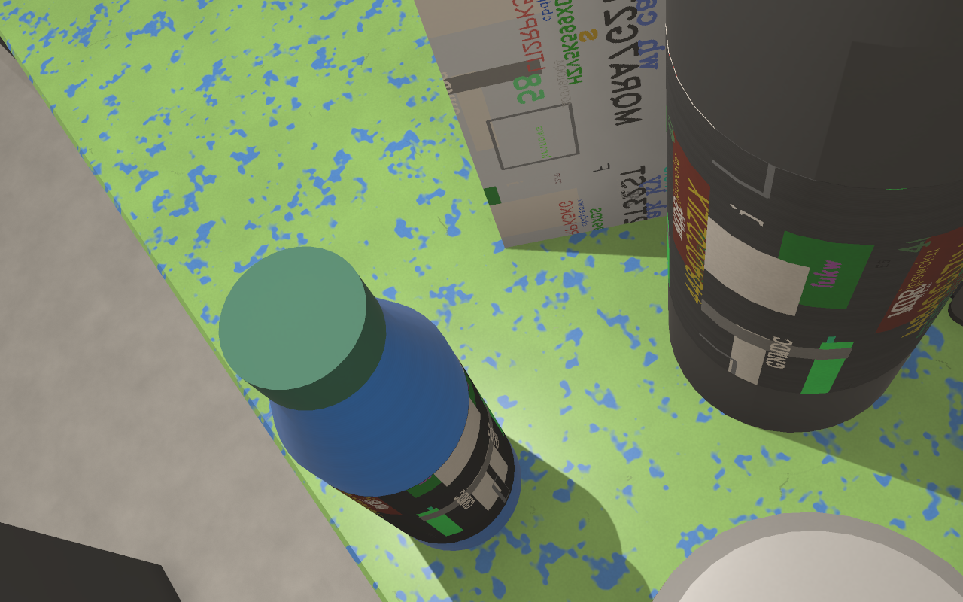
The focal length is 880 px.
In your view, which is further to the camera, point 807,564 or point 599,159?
point 599,159

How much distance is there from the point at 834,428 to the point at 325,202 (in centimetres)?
20.7

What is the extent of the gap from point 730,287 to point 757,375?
47 mm

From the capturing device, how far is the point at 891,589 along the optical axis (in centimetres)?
14.9

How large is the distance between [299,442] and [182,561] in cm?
100.1

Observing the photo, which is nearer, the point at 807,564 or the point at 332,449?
the point at 807,564

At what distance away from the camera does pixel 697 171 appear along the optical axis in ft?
0.59

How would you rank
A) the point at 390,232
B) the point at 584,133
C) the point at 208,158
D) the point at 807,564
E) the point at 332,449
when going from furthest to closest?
the point at 208,158 → the point at 390,232 → the point at 584,133 → the point at 332,449 → the point at 807,564

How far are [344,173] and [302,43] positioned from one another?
76 mm

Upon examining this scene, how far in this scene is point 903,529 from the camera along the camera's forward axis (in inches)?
10.39

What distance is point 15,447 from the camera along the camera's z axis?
3.953 ft

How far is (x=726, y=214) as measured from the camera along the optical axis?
18.0cm

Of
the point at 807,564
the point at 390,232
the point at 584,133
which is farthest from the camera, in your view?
the point at 390,232

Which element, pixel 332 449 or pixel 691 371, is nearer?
pixel 332 449

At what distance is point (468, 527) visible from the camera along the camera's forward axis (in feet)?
0.86

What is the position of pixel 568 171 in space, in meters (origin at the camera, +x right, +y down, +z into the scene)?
(0.028, -0.042, 0.287)

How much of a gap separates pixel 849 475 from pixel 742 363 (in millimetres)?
65

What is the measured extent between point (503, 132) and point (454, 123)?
0.319ft

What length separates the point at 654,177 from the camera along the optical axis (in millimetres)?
297

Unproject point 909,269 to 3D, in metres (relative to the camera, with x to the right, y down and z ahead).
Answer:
(0.086, -0.006, 0.176)

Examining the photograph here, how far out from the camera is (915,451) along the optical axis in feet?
0.89

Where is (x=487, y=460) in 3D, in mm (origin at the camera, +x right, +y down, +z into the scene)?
(2, 44, 240)

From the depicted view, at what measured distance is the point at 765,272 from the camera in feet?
0.62
